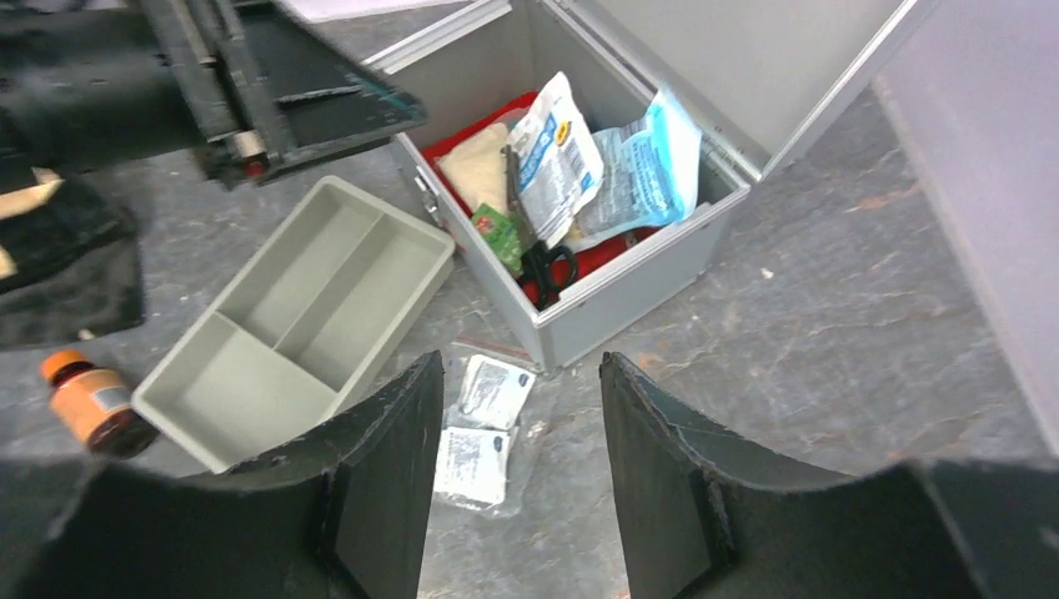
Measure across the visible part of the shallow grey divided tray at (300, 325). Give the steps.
Actual size ≈ 23.6 cm
Opposite edges: (193, 457), (407, 214)
Apparent size = √((407 - 193)² + (457 - 214)²) = 324 px
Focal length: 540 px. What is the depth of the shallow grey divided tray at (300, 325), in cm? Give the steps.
Depth = focal length × actual size / apparent size = 540 × 23.6 / 324 = 39.3 cm
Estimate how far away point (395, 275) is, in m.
0.46
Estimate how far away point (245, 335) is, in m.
0.44
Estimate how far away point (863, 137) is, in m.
0.47
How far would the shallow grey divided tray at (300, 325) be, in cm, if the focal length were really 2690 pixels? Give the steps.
Depth = focal length × actual size / apparent size = 2690 × 23.6 / 324 = 195.9 cm
